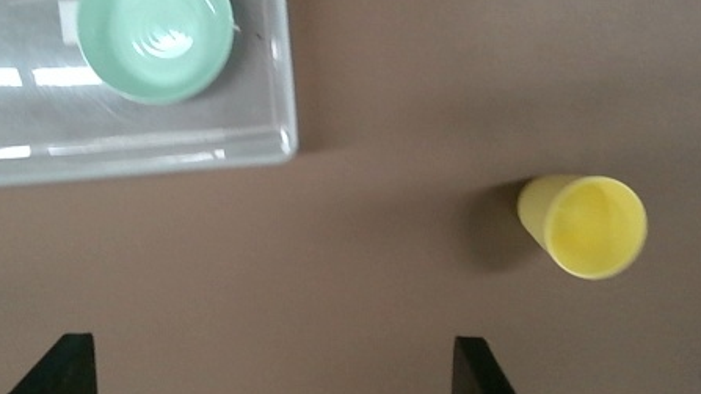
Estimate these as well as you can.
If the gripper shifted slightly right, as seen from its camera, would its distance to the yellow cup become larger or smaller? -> smaller
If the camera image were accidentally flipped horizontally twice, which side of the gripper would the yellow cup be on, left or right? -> right
